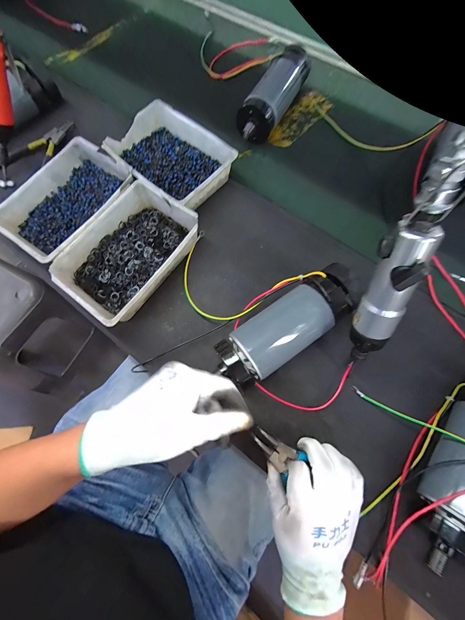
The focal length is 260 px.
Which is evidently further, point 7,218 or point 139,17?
point 139,17

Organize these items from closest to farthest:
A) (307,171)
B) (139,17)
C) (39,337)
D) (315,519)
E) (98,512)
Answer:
(315,519) → (98,512) → (307,171) → (139,17) → (39,337)

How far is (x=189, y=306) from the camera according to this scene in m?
0.405

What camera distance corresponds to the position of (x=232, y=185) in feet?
1.549

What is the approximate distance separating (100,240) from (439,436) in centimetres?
54.5

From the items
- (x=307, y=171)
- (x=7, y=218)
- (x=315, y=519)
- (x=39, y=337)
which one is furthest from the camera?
(x=39, y=337)

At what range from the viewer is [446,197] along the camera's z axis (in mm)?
191

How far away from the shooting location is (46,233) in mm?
437

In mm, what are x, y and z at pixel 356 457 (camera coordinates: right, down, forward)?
(156, 186, 329)

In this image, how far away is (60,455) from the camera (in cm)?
24.7

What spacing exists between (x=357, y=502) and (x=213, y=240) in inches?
15.54

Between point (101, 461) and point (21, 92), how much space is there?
662 millimetres

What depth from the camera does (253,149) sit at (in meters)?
0.517

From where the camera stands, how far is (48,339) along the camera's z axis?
46.80 inches

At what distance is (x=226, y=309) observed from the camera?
409 mm

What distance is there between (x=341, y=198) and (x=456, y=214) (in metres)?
0.190

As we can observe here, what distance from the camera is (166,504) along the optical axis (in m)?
0.440

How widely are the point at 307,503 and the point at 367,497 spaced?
106mm

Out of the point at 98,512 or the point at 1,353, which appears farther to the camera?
the point at 1,353

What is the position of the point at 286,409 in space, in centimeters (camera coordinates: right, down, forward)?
(7.4, 13.6, 35.7)

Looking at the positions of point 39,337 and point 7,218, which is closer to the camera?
point 7,218

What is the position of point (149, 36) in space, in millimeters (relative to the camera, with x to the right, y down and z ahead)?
(-214, -706, 675)

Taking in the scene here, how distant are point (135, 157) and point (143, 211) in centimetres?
12.9
